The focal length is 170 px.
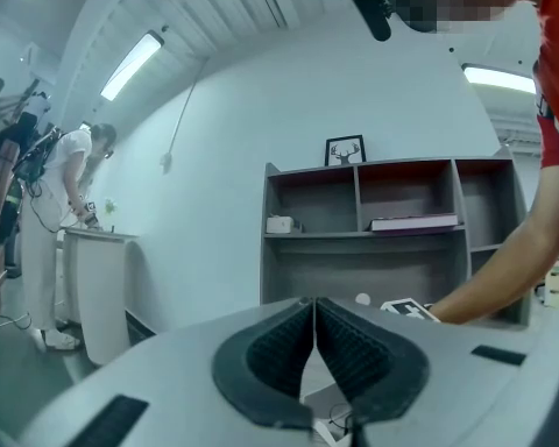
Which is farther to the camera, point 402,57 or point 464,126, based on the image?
point 402,57

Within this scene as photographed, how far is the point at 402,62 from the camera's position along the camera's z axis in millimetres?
562

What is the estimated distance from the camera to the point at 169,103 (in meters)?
1.588

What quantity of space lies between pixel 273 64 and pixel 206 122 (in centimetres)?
62.7

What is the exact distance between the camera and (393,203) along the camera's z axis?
527 millimetres

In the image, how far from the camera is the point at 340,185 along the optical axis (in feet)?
2.027

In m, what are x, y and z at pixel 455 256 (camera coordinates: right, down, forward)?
(0.529, 0.117, 0.374)

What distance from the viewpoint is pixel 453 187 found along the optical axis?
1.189 ft

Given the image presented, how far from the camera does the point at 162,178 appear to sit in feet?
4.162

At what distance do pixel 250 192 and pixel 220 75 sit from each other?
1.260 metres

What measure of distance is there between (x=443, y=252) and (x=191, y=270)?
1166 mm

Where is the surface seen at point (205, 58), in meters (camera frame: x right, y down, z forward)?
(-0.933, -1.834, 1.487)

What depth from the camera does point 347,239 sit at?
1.809 ft

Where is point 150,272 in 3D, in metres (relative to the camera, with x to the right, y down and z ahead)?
(-0.946, 0.369, 1.168)

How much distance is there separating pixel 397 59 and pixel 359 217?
958 mm

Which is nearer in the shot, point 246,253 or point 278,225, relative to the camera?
point 278,225

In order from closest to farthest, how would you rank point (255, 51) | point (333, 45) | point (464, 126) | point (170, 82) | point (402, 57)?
point (464, 126) → point (402, 57) → point (333, 45) → point (255, 51) → point (170, 82)

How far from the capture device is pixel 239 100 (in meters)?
1.018

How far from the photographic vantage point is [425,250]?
1.511 ft

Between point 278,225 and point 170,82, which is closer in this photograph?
point 278,225

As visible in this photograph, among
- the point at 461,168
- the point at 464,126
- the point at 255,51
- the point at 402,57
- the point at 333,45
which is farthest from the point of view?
the point at 255,51

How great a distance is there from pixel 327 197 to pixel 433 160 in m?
0.388

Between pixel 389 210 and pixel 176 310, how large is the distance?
126.0cm
